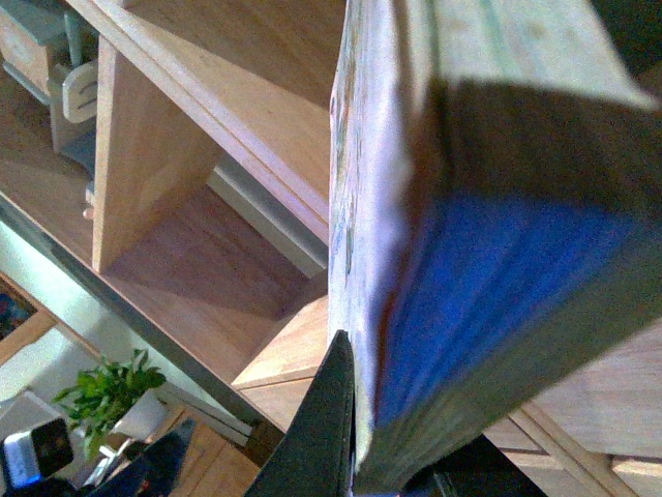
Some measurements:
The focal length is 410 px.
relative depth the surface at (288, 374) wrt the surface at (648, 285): 519 millimetres
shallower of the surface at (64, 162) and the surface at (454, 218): the surface at (454, 218)
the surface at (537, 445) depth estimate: 359 millimetres
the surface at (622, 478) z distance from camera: 331 millimetres
